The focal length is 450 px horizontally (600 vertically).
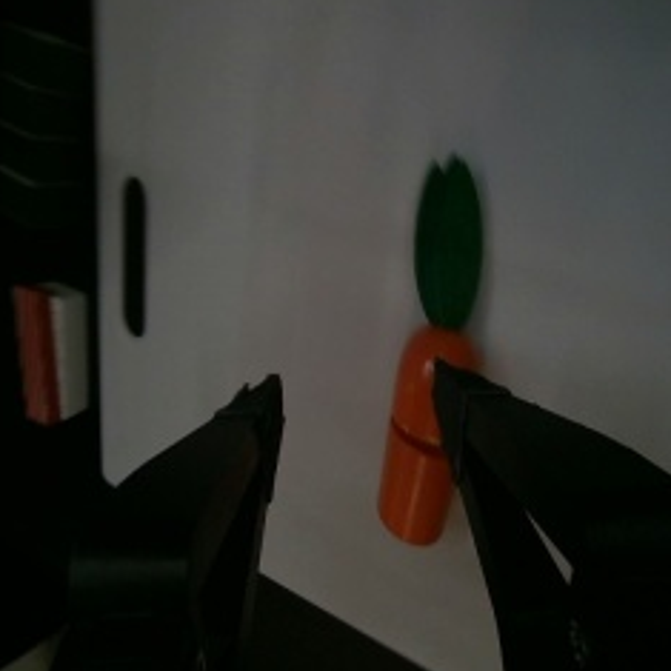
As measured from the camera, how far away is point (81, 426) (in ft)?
1.201

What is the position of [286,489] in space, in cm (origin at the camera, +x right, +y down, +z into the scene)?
(-3.0, 7.2, 27.9)

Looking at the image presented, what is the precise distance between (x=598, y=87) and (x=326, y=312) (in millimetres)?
149

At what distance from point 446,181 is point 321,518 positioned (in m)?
0.162

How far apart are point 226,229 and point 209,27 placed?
85 millimetres

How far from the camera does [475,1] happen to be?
19.0 centimetres

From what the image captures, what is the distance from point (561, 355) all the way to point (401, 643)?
0.497 feet

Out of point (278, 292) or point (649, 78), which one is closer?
point (649, 78)

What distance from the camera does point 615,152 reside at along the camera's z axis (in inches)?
6.93

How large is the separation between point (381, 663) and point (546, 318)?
0.583 ft

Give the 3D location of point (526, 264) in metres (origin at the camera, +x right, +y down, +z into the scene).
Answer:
(0.085, -0.024, 0.198)

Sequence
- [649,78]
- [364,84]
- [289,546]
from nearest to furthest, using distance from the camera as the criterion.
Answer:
[649,78]
[364,84]
[289,546]

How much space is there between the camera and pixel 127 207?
30.4 cm

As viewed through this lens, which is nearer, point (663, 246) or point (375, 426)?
point (663, 246)

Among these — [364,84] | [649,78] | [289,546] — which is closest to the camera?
[649,78]

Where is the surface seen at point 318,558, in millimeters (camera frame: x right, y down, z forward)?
(-11, 103, 276)

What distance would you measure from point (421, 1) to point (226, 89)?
0.114 m

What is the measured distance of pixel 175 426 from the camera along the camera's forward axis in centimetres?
31.5

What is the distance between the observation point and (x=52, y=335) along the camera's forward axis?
1.105 feet

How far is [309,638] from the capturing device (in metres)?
0.290

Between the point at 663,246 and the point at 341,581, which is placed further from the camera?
the point at 341,581

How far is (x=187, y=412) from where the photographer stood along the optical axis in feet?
1.028

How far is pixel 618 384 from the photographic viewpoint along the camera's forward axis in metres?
0.189
